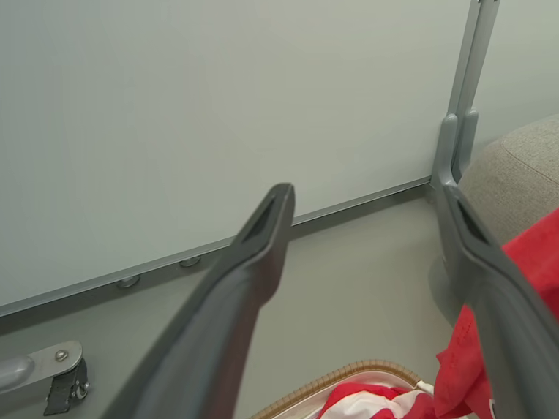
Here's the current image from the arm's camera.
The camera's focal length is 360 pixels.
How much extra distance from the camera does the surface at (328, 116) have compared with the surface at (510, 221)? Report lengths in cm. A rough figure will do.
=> I'd say 20 centimeters.
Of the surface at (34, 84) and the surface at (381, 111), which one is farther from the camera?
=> The surface at (381, 111) is the farther one.
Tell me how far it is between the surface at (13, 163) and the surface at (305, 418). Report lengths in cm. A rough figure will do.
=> 45 centimeters or so.
